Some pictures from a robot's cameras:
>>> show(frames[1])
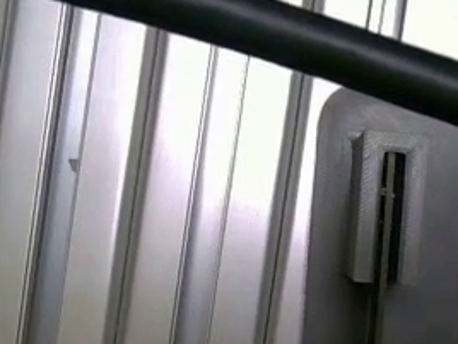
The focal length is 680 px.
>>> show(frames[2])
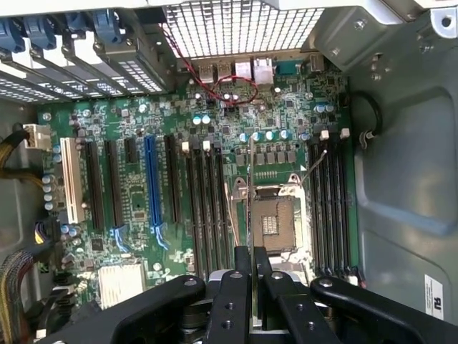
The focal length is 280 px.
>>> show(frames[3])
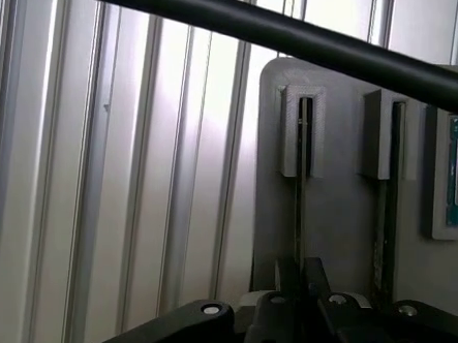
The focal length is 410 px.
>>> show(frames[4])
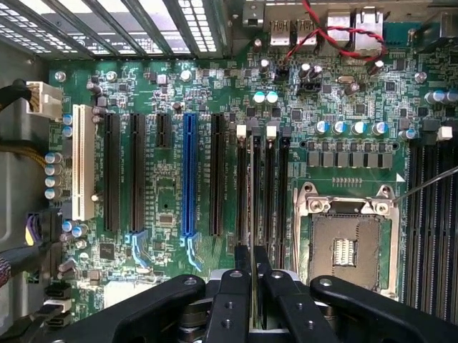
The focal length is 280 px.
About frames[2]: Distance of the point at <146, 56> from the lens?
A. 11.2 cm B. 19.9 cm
B.

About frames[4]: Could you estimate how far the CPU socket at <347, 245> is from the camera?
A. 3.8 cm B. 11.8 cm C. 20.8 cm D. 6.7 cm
C.

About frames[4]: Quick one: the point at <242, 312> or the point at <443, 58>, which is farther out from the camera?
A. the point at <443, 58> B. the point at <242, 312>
A.

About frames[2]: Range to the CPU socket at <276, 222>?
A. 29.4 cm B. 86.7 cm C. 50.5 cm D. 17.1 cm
A.

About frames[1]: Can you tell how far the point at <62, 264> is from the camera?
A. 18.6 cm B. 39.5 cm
A.

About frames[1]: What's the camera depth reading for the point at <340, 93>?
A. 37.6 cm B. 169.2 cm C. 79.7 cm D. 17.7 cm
D.

